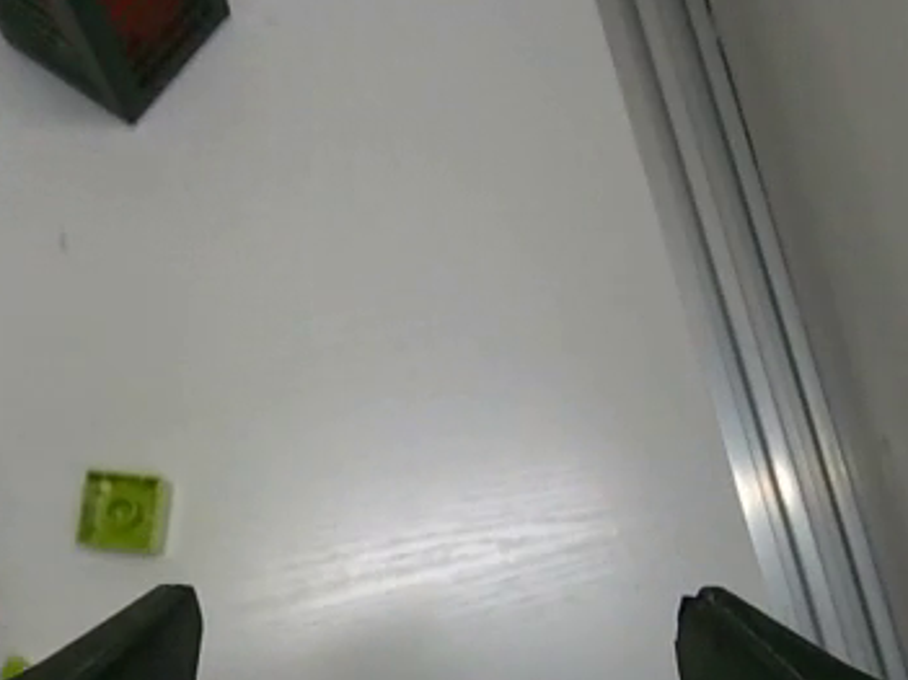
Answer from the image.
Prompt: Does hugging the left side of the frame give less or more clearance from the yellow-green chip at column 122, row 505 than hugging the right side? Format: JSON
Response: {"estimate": "less"}

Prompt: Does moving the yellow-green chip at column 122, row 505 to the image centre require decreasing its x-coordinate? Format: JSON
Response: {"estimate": "no"}

